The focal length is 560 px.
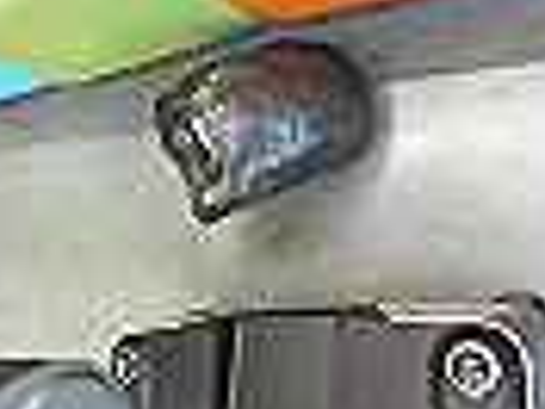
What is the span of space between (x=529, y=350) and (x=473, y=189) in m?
0.36

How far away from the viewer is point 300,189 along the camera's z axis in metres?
1.08

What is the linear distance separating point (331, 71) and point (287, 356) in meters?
0.46

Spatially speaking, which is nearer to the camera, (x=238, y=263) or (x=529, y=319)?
(x=529, y=319)

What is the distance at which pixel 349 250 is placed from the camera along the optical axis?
100.5 centimetres

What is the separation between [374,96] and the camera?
40.30 inches

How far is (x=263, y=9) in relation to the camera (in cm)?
98.2

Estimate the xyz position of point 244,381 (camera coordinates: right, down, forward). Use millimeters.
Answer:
(-41, 261, 812)

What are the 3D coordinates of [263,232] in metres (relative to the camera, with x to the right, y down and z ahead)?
(-0.019, 0.056, 1.114)

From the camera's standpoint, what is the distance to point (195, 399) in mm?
804

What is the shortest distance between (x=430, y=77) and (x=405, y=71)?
0.05 meters

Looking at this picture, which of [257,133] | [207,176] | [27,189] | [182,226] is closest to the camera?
[257,133]

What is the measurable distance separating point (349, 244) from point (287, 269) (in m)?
0.14

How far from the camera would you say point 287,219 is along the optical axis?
1.08m

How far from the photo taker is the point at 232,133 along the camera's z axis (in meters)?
0.88

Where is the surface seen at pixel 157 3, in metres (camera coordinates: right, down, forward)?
(-0.197, -0.345, 0.972)

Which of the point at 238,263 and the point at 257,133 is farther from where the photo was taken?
the point at 238,263

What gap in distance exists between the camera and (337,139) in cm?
93.0

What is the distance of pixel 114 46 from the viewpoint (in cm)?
113.6

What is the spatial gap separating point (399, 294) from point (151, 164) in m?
0.67

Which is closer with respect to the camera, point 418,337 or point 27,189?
point 418,337

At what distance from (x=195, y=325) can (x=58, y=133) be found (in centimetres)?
91.6

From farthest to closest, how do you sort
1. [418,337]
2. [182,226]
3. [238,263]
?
[182,226] > [238,263] > [418,337]
